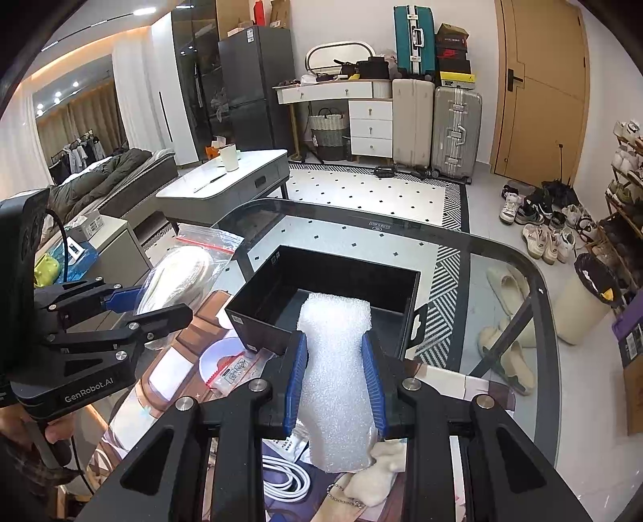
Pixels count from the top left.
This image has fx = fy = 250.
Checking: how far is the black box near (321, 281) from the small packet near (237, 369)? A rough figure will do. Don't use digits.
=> fifteen centimetres
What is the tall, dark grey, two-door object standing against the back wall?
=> A refrigerator
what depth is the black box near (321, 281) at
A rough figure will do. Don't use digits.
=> thirty-two centimetres
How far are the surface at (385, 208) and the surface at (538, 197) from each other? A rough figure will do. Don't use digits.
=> one hundred twenty-six centimetres
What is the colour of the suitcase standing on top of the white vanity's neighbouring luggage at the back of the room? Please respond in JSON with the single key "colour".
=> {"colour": "teal"}
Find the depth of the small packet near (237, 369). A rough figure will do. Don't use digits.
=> twenty-four centimetres
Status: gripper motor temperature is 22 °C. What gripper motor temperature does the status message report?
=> The reported gripper motor temperature is 22 °C.
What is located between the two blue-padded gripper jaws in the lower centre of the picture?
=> It is an item wrapped in white foam packaging.
